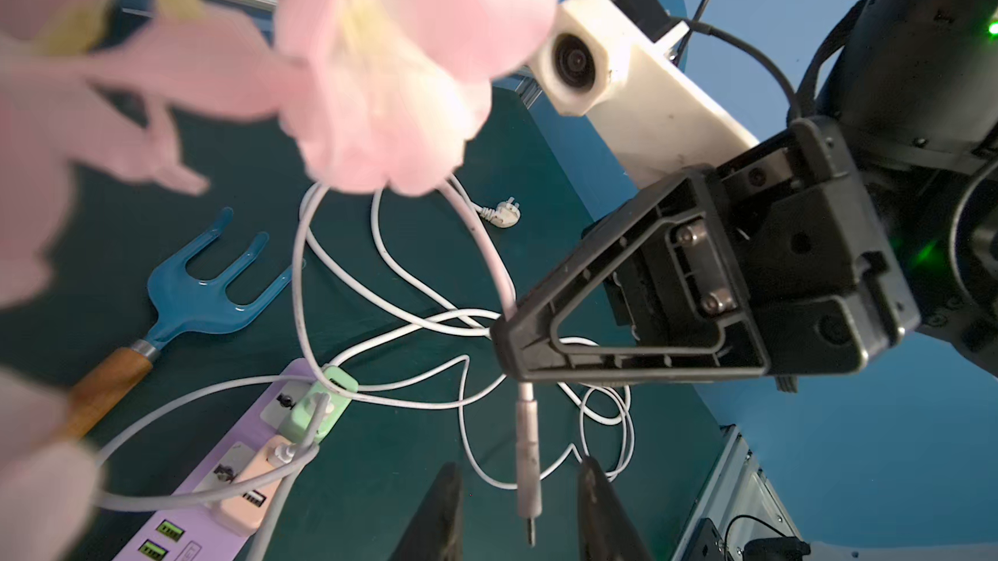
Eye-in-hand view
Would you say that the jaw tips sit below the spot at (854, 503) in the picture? No.
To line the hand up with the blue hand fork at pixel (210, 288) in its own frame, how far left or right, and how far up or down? Left: 9.1 in; down: 2.7 in.
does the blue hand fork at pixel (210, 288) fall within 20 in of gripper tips Yes.
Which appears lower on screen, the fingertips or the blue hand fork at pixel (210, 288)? The fingertips.
